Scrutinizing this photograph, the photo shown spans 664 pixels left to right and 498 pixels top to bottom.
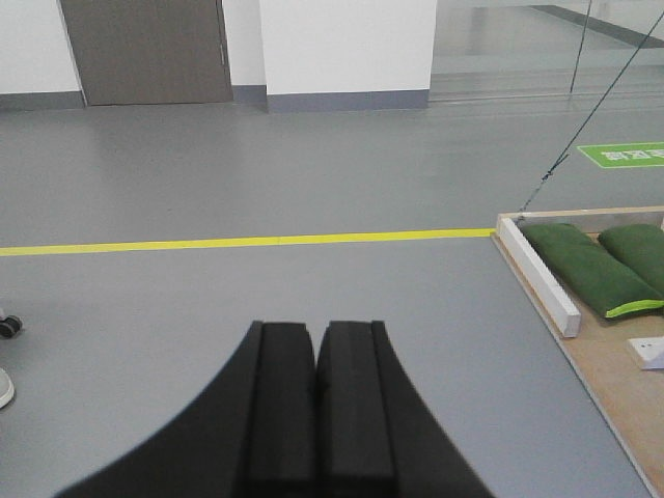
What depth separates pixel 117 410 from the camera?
1215mm

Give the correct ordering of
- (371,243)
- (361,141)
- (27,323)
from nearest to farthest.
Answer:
(27,323) < (371,243) < (361,141)

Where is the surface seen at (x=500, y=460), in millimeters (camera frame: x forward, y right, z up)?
(1070, 376, -489)

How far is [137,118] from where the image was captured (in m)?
3.07

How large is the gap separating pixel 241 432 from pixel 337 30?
297.4 centimetres

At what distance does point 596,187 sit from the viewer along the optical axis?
84.12 inches

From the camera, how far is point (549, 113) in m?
2.88

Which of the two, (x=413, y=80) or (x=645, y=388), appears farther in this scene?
(x=413, y=80)

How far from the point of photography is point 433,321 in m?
1.45

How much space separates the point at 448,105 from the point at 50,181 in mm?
2175

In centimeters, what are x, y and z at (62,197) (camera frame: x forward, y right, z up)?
(220.6, -109.4, 11.6)

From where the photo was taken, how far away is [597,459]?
1.06 meters

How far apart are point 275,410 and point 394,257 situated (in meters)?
1.64

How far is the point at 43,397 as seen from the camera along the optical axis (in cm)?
125.7

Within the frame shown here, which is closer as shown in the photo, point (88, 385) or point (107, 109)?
point (88, 385)

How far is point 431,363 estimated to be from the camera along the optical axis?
1308 mm

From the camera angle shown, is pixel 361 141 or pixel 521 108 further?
pixel 521 108

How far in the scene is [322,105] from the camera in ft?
9.99

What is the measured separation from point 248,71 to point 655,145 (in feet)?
7.34

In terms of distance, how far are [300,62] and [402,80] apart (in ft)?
1.96

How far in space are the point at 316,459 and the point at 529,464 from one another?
3.787 ft

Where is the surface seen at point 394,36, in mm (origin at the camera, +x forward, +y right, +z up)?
(2868, 421, 1047)

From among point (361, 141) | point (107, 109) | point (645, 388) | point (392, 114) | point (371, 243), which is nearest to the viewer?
point (645, 388)
